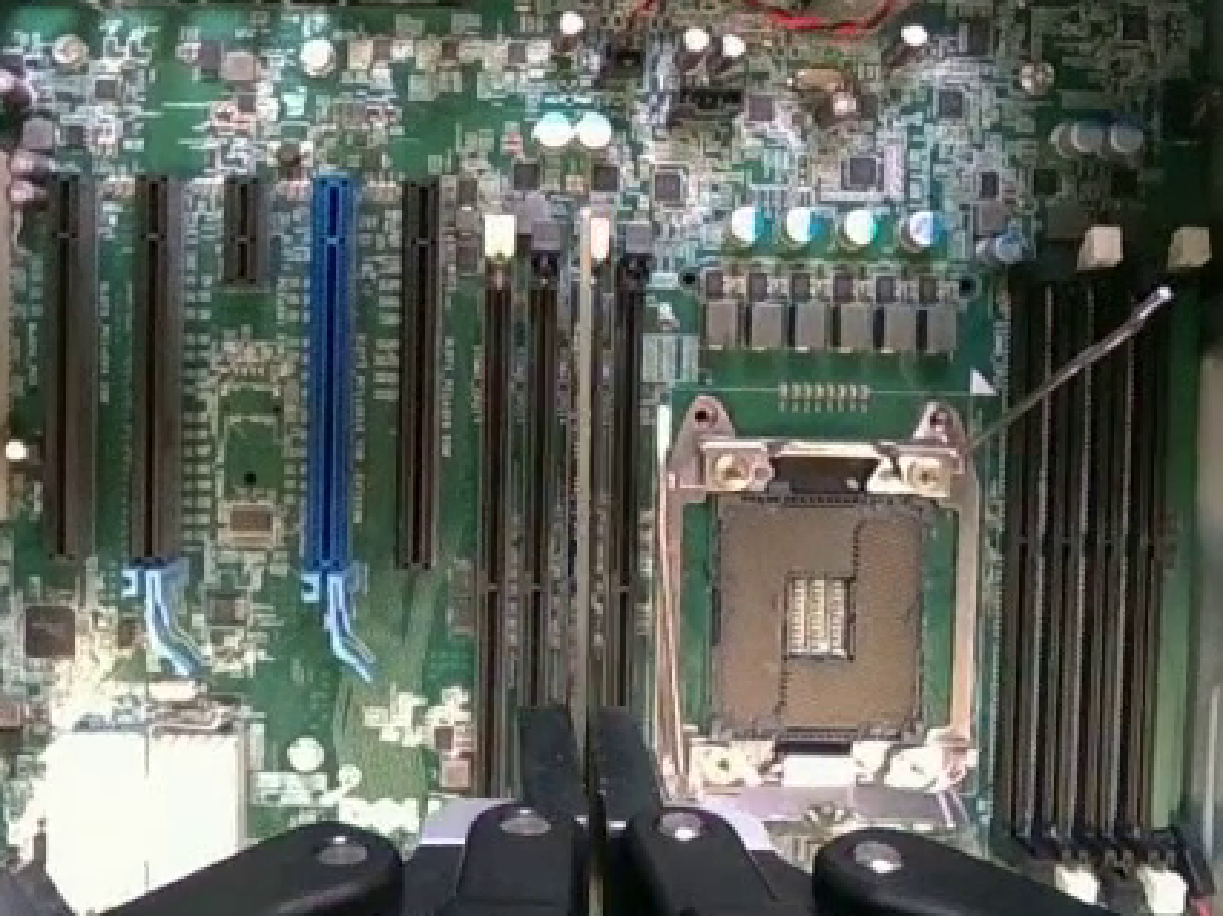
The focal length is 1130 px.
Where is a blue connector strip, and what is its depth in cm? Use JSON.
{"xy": [337, 193], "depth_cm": 25.8}
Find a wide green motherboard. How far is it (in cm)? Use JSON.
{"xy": [492, 357], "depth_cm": 26.3}
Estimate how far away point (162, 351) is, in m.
0.26
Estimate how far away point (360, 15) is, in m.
0.26
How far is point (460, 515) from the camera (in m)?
0.27
